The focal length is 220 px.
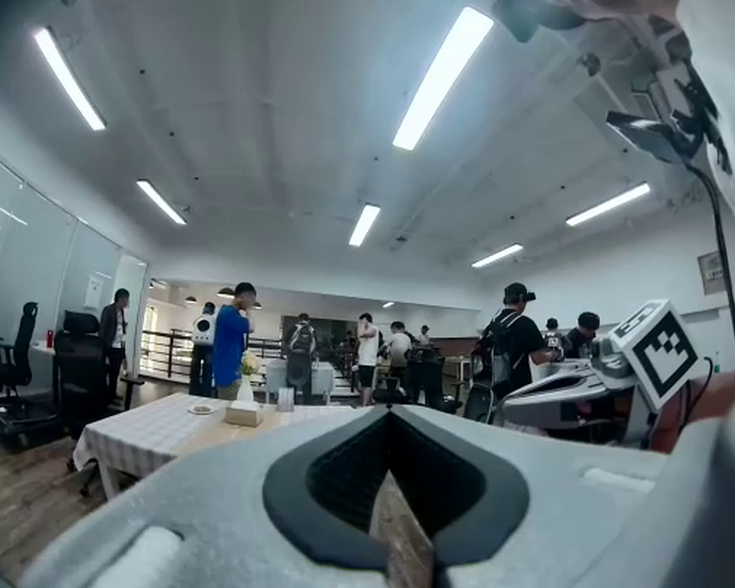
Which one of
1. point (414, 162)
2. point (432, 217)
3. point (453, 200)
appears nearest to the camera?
point (414, 162)

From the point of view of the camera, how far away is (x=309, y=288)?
446.1 centimetres

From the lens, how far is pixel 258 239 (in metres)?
4.332

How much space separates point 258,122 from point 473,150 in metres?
2.726

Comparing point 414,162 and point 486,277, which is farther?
point 486,277

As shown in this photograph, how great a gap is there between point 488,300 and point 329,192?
4.696 m

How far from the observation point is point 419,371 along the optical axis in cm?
253.4

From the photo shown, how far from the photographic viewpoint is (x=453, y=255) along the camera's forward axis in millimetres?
5051

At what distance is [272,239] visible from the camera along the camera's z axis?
440.7 centimetres

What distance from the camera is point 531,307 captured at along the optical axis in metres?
4.142

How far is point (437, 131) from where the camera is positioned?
2.191 metres

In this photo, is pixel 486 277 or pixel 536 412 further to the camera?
pixel 486 277

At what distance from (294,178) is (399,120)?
1.919 m

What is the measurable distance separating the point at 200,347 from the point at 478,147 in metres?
4.403

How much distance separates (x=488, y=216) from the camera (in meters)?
3.420

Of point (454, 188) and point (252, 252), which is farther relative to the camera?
point (252, 252)

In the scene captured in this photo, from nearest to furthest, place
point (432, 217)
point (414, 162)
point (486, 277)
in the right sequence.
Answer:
1. point (414, 162)
2. point (432, 217)
3. point (486, 277)

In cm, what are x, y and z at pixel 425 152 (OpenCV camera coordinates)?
(72.0, -186.4, 252.2)

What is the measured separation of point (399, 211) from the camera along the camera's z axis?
12.529 feet

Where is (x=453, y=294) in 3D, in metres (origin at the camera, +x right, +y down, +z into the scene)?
(2.177, 0.012, 5.312)

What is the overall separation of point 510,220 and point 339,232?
3.396 m

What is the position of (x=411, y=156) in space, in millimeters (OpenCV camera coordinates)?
(549, -1854, 2640)

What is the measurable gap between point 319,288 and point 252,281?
1.346 meters
